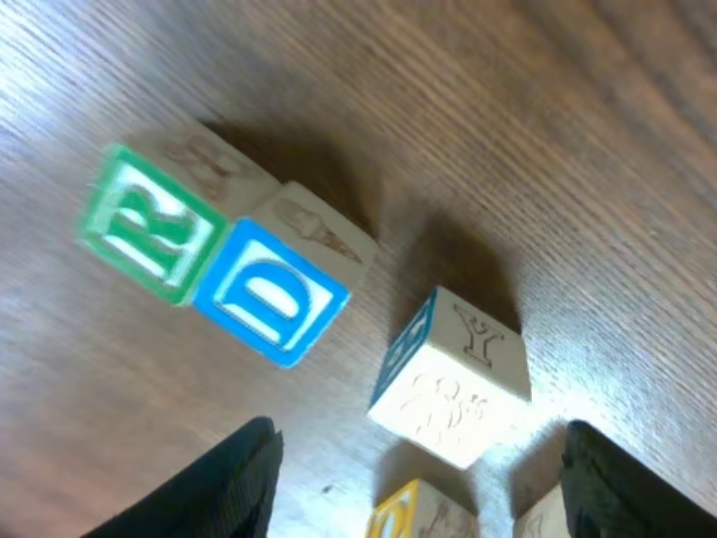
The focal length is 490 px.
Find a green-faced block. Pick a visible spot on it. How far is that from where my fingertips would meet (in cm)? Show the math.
Where the fingertips would meet: pixel (415, 445), depth ~ 9.5 cm
Green-faced block: pixel (154, 230), depth ~ 10.8 cm
Forward = object depth - fingertip depth = 10.8 - 9.5 = 1.3 cm
Right of the fingertips ~ -5.8 cm
Down from the fingertips ~ -4.3 cm
Total distance = sqrt(forward**2 + right**2 + down**2) = sqrt(1.3**2 + (-5.8)**2 + (-4.3)**2) = 7.3 cm
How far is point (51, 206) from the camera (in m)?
0.14
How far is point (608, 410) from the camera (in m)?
0.15
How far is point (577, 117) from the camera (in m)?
0.12
